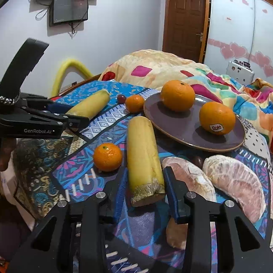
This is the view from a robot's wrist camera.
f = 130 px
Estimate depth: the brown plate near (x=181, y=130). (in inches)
Roughly 7.6in.
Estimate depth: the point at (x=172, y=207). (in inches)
Roughly 2.8in.
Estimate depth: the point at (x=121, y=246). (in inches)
Roughly 3.1in.
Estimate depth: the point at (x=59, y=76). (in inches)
Roughly 38.2in.
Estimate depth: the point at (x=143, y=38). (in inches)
Roughly 70.7in.
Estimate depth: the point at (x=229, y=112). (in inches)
Roughly 6.1in.
